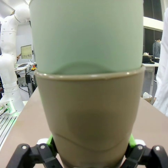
**what is distance of the spot at pixel (21, 89) to the camera
Answer in inches. A rough figure will do. Leave out the unit.**
92

**What is the distance between the camera and the spot at pixel (128, 136) in inches? A rough figure will do. Leave out the unit.**
3

**Figure out the depth difference between the spot at pixel (32, 64) and the closer spot at pixel (50, 14)
Answer in inches. A rough figure will do. Leave out the unit.**
109

**The tan cup at (90, 112) or the spot at pixel (5, 42), farther from camera?**
spot at pixel (5, 42)

**which one closer to camera, the spot at pixel (104, 78) or the spot at pixel (145, 20)?**
spot at pixel (104, 78)

**need distance the spot at pixel (21, 89) to the spot at pixel (104, 78)
Answer in inches. A rough figure will do. Leave out the unit.**
103

